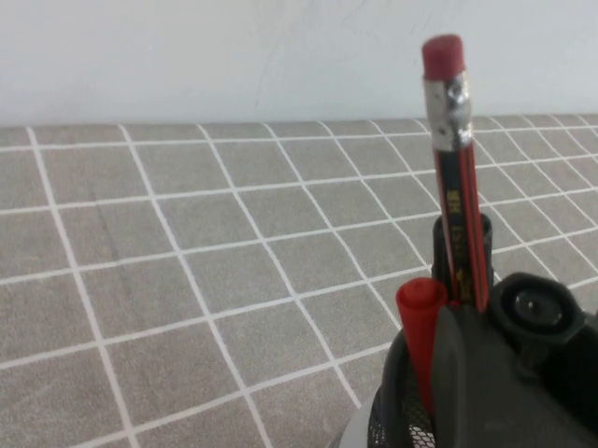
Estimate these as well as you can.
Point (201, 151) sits 34 cm from the camera.
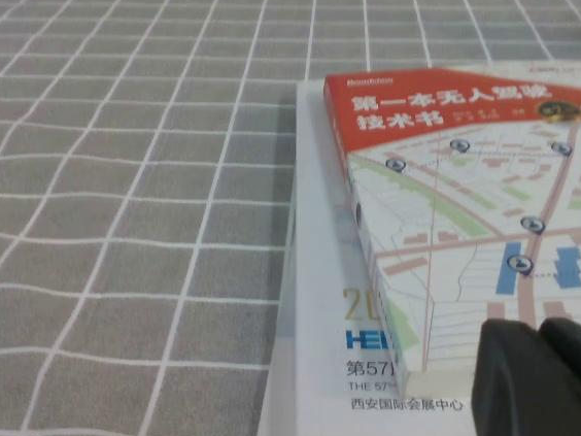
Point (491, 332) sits 11 cm from the camera.
